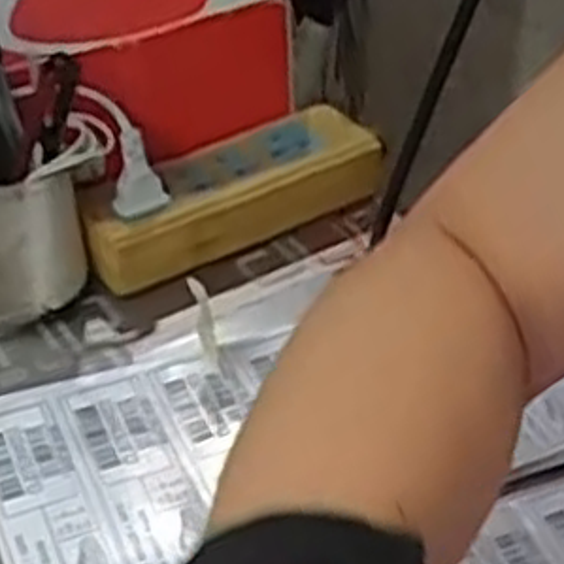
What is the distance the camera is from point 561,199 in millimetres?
323

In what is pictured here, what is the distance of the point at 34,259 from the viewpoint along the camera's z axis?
55.3cm

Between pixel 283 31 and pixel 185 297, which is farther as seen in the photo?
pixel 283 31

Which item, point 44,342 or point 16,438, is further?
point 44,342

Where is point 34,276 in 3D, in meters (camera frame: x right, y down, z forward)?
(-0.112, -0.003, 0.554)

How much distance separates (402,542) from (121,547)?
0.773 feet

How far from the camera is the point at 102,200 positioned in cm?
59.1

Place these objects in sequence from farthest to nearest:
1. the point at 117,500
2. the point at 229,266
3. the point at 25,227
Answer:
the point at 229,266
the point at 25,227
the point at 117,500

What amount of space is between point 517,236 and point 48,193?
0.895 ft

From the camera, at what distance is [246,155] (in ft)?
2.02

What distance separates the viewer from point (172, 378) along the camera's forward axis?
533mm

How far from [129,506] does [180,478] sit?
0.02 metres

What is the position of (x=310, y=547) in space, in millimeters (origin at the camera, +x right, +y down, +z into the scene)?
(6, 52, 239)

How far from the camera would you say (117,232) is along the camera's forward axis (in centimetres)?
57.3

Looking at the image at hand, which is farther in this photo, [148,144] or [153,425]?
[148,144]

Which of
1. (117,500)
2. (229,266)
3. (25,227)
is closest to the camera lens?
(117,500)

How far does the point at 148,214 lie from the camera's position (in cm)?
58.6

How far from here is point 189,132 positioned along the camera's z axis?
61.6 centimetres

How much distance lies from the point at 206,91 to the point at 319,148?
6.3 cm

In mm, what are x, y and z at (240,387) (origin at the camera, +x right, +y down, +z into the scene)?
(-18, 45, 525)

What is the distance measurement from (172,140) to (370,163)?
103mm

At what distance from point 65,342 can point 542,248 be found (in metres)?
0.29

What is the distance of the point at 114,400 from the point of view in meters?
0.52
